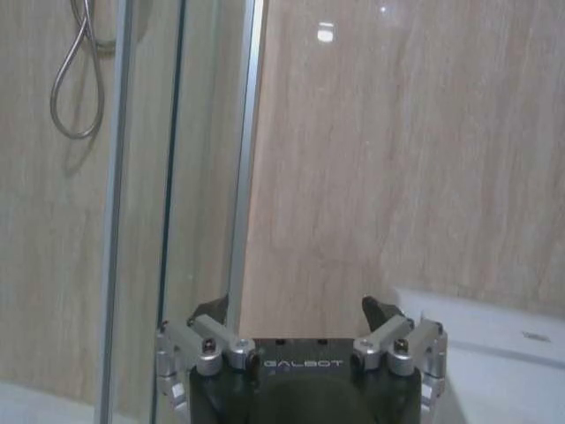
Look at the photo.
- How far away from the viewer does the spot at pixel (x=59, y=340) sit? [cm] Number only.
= 82.9
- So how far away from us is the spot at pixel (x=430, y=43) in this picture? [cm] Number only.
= 71.9
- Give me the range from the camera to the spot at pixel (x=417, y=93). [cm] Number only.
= 72.8
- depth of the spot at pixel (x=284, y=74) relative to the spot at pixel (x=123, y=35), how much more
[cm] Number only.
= 32.3
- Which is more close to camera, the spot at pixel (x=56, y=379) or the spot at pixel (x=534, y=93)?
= spot at pixel (x=534, y=93)
